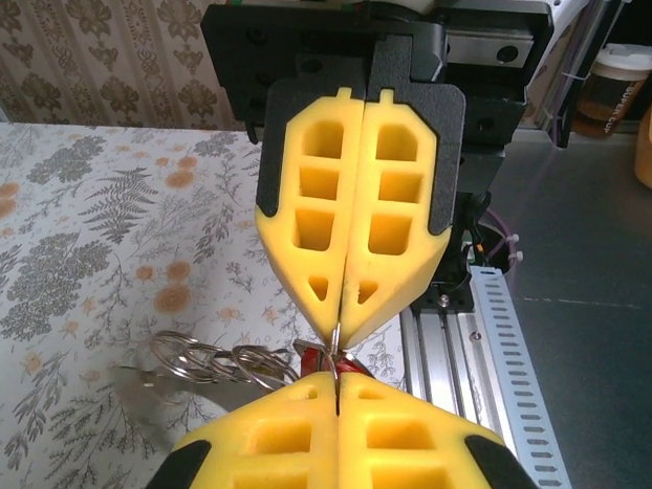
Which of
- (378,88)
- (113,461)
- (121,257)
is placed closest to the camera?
(378,88)

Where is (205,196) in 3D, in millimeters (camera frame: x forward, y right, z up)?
(580, -170, 69)

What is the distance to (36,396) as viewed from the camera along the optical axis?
15.08 inches

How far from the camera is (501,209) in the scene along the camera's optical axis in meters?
0.58

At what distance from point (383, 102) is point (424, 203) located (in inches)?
1.14

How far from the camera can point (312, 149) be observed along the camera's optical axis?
0.366 ft

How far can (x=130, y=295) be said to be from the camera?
0.46 m

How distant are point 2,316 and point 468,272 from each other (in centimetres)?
52.3

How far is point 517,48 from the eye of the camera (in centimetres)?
11.9

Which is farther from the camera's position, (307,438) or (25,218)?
(25,218)

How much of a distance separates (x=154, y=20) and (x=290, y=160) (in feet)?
2.19

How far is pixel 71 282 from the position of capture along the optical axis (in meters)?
0.47

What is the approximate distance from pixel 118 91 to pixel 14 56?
0.17 m

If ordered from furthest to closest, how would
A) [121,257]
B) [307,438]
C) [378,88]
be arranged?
1. [121,257]
2. [378,88]
3. [307,438]

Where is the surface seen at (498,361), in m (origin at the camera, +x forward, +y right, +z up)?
(0.417, 0.178, -0.121)

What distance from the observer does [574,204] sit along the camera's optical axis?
23.06 inches

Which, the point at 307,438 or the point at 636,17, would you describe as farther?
the point at 636,17

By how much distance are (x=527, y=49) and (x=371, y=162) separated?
6.2 cm

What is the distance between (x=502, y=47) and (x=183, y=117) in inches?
28.71

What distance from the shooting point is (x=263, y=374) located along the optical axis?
15.21 inches

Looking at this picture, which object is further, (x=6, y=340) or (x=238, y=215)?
(x=238, y=215)

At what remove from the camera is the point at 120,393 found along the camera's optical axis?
387 mm

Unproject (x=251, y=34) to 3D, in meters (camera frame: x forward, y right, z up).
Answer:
(0.117, -0.022, 0.061)
